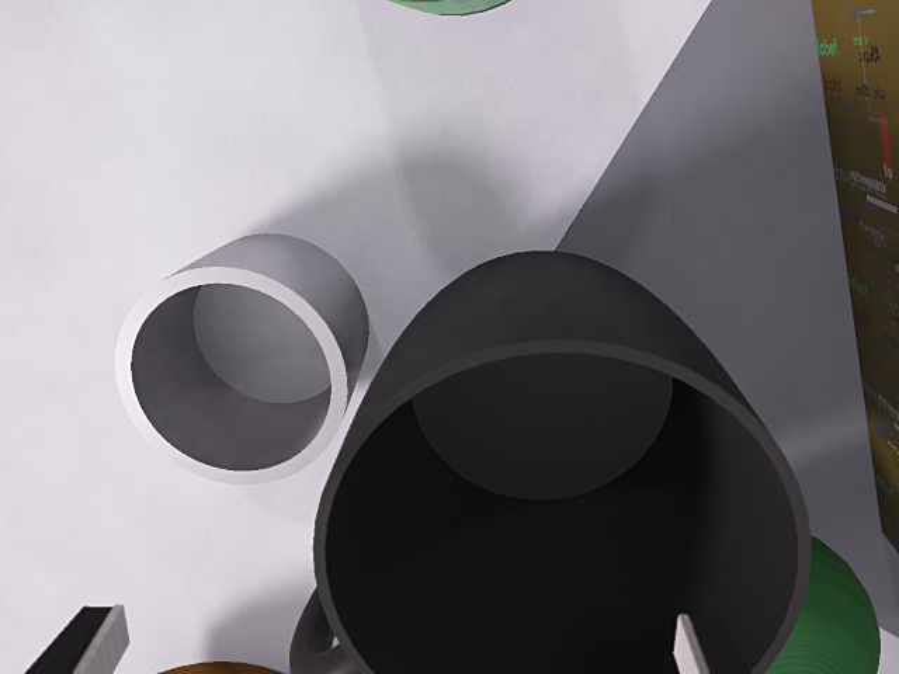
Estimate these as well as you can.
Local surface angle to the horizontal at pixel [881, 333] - 90°
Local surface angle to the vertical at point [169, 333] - 2°
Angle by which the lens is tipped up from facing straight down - 20°
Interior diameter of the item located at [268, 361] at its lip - 48 millimetres
